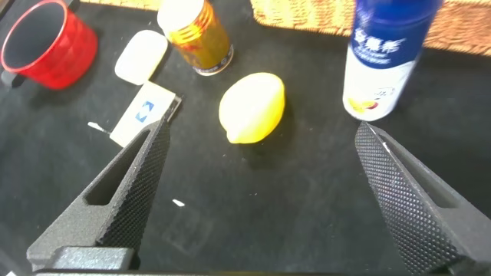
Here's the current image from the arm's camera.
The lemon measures 2.9 inches across.
